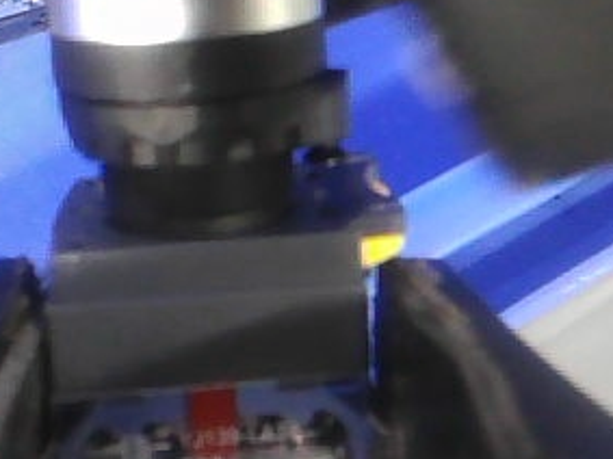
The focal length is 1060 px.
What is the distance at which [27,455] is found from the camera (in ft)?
0.329

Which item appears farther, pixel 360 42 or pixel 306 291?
pixel 360 42

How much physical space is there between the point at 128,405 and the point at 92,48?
0.114ft

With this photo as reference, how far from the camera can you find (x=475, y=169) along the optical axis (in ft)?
0.750

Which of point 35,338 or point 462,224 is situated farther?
point 462,224

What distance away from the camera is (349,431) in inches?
4.28

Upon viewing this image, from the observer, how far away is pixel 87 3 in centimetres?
9.3

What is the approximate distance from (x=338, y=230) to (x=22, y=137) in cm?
29.3

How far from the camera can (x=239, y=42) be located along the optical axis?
0.094 metres

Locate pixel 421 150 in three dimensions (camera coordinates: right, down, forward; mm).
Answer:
(42, -29, 392)

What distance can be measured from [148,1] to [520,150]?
0.120 ft

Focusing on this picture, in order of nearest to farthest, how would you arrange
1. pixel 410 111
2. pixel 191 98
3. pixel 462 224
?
1. pixel 191 98
2. pixel 462 224
3. pixel 410 111

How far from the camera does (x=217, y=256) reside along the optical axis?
101mm

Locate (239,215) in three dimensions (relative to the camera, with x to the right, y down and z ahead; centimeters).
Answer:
(-0.6, -0.1, 10.3)

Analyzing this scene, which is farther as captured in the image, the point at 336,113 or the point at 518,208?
the point at 518,208

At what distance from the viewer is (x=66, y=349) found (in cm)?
10.2

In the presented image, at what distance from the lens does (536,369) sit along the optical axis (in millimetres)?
93

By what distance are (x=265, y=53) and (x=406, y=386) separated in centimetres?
3.5

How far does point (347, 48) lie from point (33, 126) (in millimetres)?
120

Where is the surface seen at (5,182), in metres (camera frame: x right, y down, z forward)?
(-0.107, -0.016, 0.371)

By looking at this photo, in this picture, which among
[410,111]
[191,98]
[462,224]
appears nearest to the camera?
[191,98]

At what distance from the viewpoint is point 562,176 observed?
0.241 ft

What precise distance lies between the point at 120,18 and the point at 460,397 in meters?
0.043
